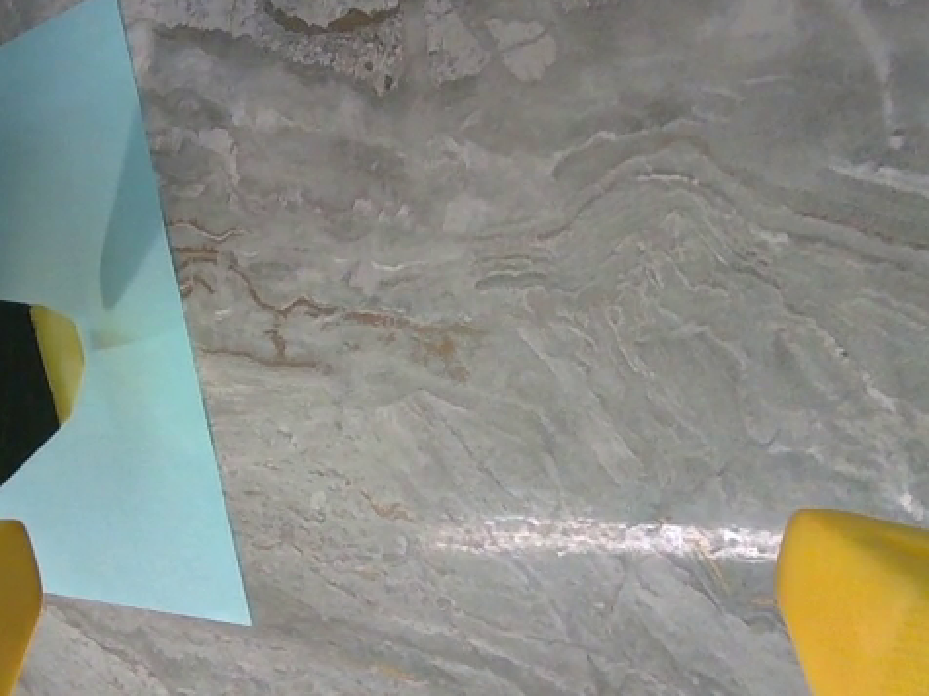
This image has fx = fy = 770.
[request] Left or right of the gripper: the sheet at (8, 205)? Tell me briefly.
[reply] Hmm, left.
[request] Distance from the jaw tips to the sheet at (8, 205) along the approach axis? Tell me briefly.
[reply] 180 mm from the fingertips.
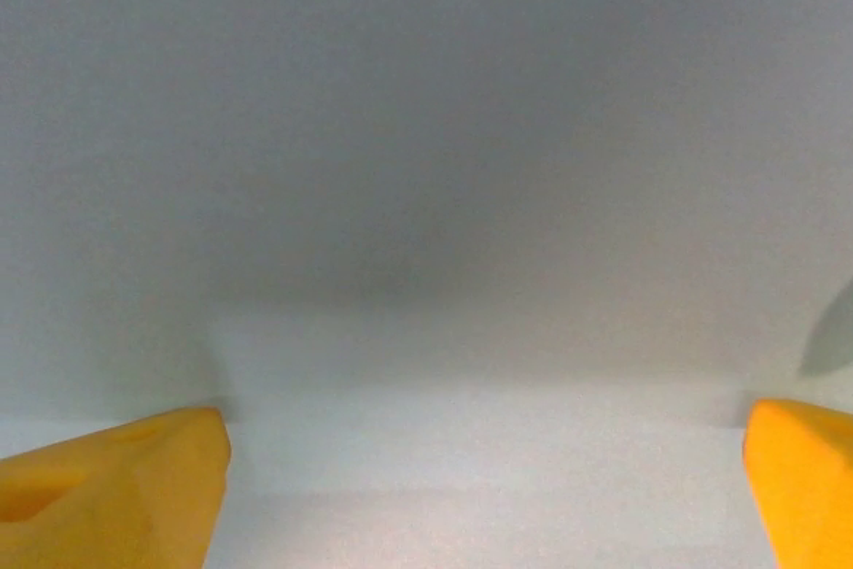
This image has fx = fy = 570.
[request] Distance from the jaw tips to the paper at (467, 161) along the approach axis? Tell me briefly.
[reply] 8 mm from the fingertips.
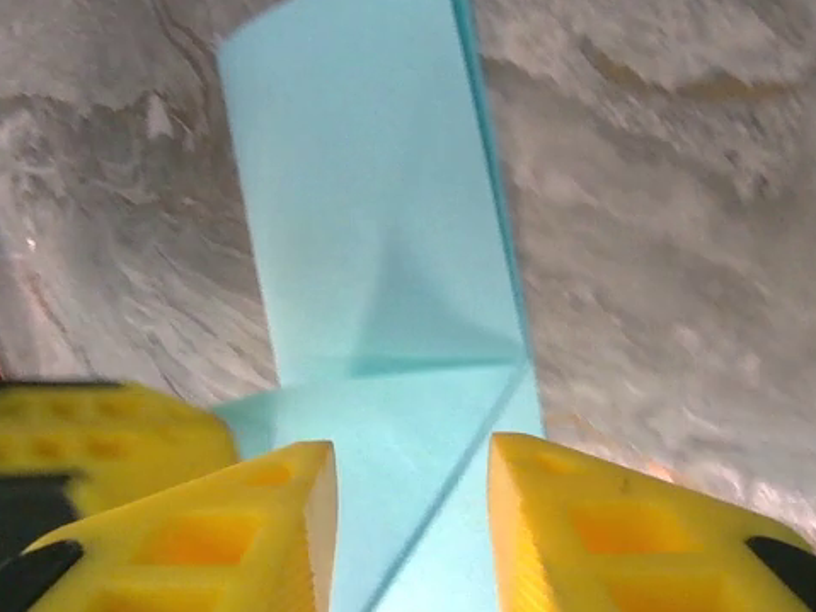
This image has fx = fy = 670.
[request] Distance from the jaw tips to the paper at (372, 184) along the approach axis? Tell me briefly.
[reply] 95 mm from the fingertips.
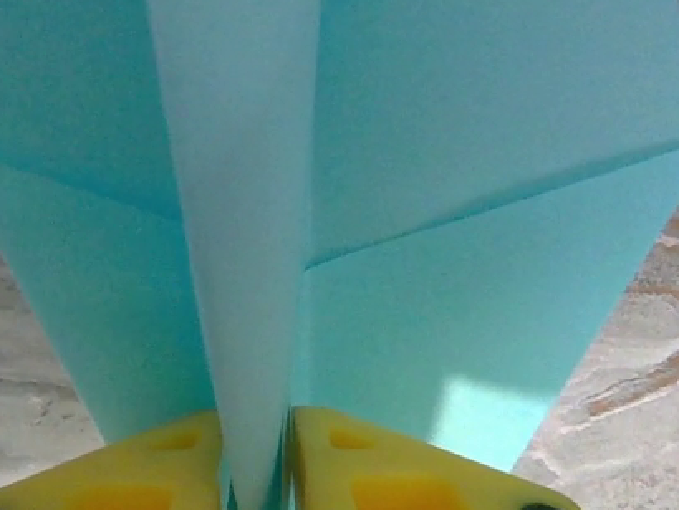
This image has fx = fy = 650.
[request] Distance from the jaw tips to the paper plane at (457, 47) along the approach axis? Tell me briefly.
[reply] 20 mm from the fingertips.
